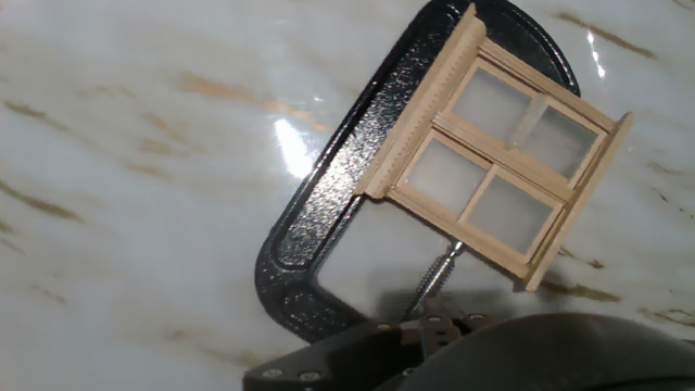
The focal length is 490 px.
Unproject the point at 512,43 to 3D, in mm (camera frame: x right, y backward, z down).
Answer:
(120, -376, -117)

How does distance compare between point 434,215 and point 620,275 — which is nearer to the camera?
point 434,215

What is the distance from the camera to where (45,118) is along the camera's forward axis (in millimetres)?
372

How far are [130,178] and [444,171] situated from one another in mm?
238

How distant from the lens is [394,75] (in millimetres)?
374

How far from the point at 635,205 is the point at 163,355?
0.382 metres

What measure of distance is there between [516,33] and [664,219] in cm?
18.8

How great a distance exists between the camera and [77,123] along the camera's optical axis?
0.374 metres

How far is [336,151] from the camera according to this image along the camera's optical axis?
14.61 inches

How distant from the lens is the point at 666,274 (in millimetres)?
389

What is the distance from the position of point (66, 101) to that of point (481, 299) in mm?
351

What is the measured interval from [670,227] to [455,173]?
0.591 feet

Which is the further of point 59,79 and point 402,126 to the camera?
point 59,79

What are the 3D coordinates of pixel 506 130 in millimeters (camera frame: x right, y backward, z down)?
(115, -373, -51)

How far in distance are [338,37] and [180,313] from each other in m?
0.244

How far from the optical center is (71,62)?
1.231 ft

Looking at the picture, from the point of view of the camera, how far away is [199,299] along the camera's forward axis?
14.61 inches

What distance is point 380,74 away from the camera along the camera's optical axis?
1.224 ft

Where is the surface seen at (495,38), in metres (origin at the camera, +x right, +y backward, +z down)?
(0.108, -0.377, -0.121)

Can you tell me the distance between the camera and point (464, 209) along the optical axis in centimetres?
36.2

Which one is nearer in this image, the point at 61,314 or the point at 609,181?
the point at 61,314
